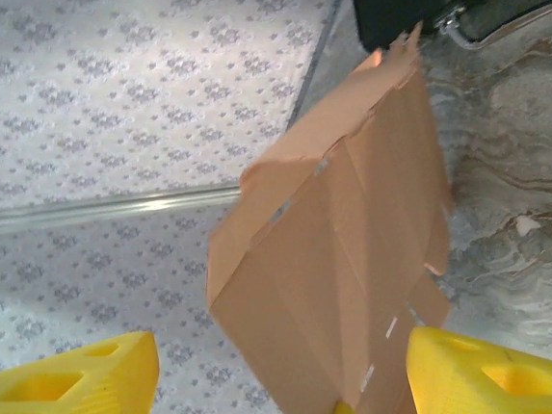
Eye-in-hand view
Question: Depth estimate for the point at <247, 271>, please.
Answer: Depth: 168 millimeters.

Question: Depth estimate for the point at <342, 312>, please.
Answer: Depth: 229 millimeters.

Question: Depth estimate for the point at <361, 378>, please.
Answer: Depth: 247 millimeters.

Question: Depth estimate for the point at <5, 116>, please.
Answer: Depth: 597 millimeters.

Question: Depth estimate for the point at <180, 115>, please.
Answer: Depth: 706 millimeters.

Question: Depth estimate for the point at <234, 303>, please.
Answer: Depth: 163 millimeters.

